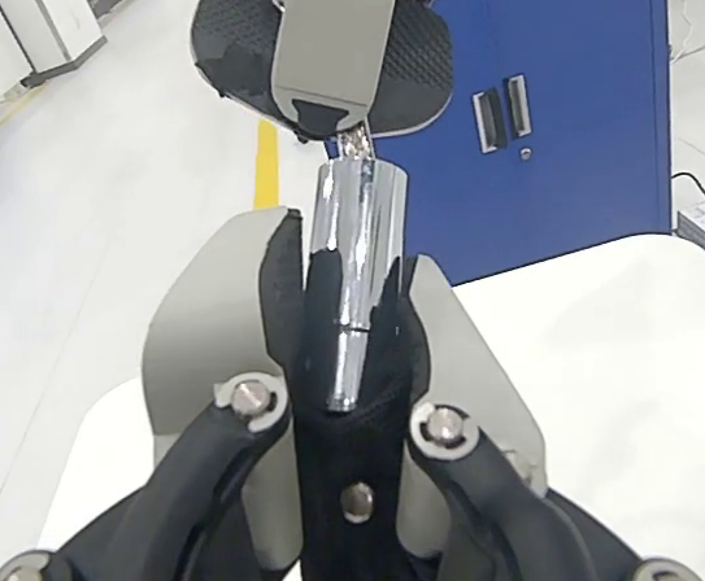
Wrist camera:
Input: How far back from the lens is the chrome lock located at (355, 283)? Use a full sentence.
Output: Seen from the camera, the chrome lock located at (355, 283) lies at a depth of 116mm.
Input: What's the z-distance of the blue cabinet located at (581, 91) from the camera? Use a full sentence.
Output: The blue cabinet located at (581, 91) is at a depth of 1083mm.
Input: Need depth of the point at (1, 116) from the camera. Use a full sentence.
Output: Looking through the camera, the point at (1, 116) is about 5079mm away.
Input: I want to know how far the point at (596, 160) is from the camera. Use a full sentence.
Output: Seen from the camera, the point at (596, 160) lies at a depth of 1159mm.
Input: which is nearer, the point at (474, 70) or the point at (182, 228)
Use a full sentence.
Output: Looking at the point at (474, 70) and the point at (182, 228), the camera sits closer to the point at (474, 70).
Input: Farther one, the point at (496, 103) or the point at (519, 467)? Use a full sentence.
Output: Between the point at (496, 103) and the point at (519, 467), the object deeper in the scene is the point at (496, 103).
